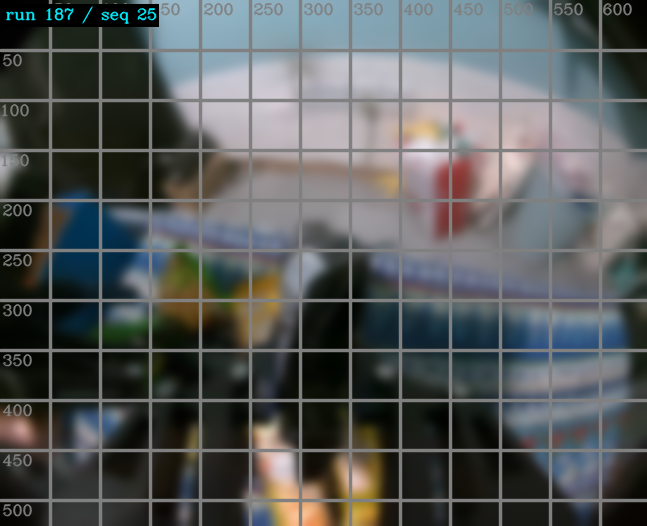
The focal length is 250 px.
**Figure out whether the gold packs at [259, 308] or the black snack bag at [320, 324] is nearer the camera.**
the black snack bag

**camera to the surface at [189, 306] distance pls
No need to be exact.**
18cm

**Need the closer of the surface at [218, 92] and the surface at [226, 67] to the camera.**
the surface at [226, 67]

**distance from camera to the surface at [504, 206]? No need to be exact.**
52cm

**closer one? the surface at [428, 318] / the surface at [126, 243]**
the surface at [428, 318]

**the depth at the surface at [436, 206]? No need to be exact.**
51cm

